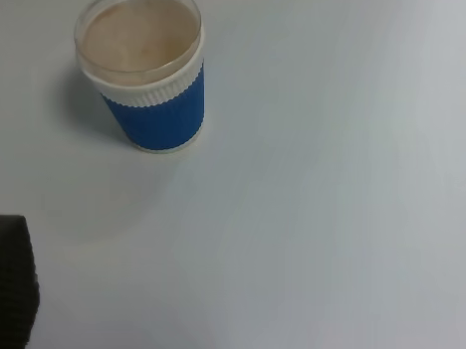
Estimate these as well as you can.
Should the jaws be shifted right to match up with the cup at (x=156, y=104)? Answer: No
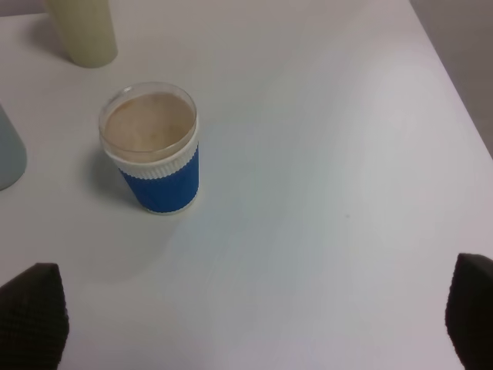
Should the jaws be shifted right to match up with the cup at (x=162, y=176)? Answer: No
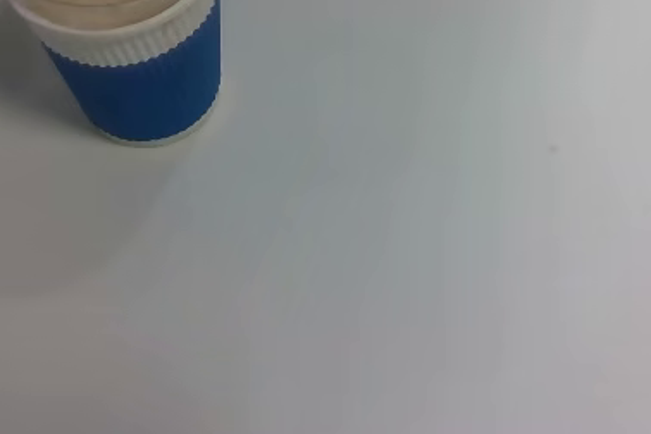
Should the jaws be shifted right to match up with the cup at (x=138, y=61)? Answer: No
